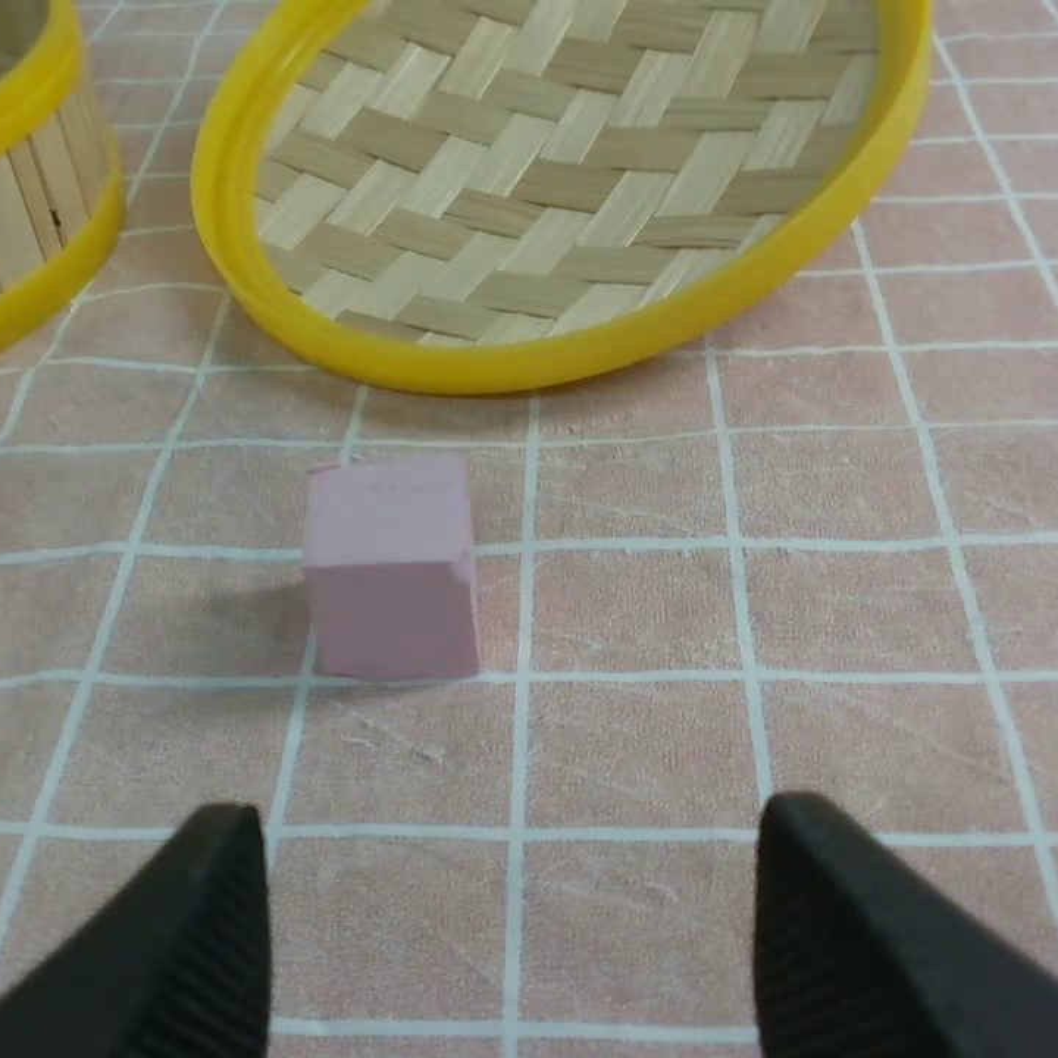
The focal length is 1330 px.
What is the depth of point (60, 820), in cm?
27.0
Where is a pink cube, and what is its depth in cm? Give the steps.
Location: (391, 573)
Opposite edges: (383, 460), (396, 681)
Apparent size = sqrt((396 - 383)**2 + (681 - 460)**2) = 221 px
Physical size ~ 4.8 cm
Distance from the camera = focal length * physical size / apparent size = 1330 * 4.8 / 221 = 28.9 cm
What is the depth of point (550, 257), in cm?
38.5
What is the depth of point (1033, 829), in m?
0.249
